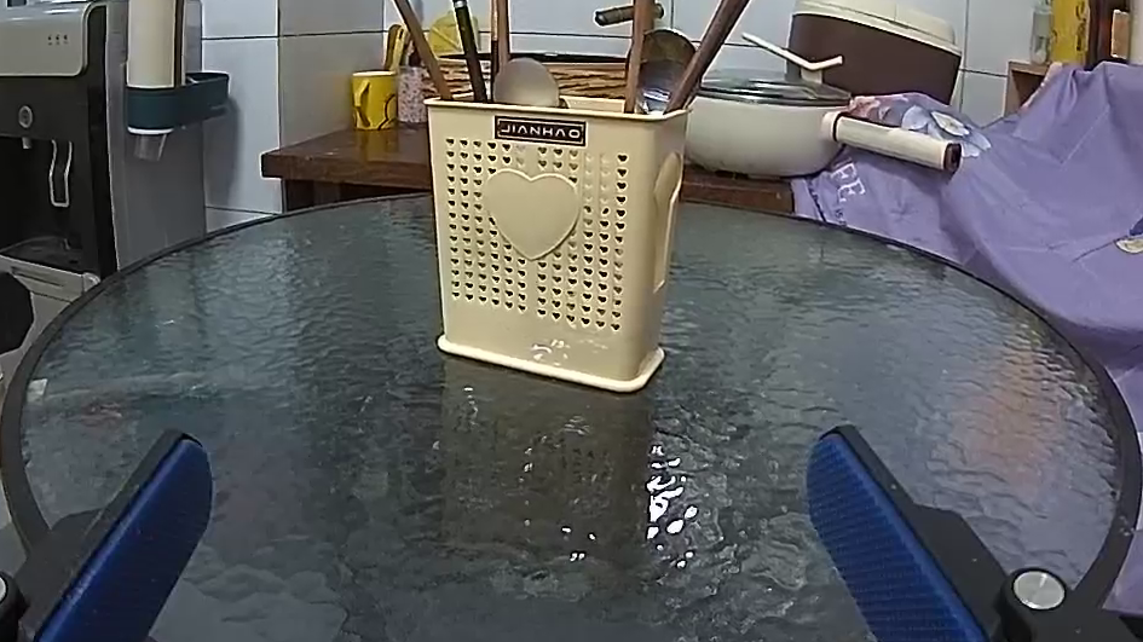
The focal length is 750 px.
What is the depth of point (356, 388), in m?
0.417
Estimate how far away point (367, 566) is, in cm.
26.9
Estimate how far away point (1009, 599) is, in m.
0.064
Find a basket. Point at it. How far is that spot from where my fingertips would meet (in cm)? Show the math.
Where the fingertips would meet: pixel (511, 423), depth ≈ 12.9 cm
Basket: pixel (550, 203), depth ≈ 40.4 cm
Ahead = object depth - fingertip depth = 40.4 - 12.9 = 27.5 cm
Right of the fingertips ≈ 2.4 cm
Down from the fingertips ≈ -4.4 cm
Straight-line distance = sqrt(ahead^2 + right^2 + down^2) = sqrt(27.5^2 + 2.4^2 + (-4.4)^2) = 28.0 cm
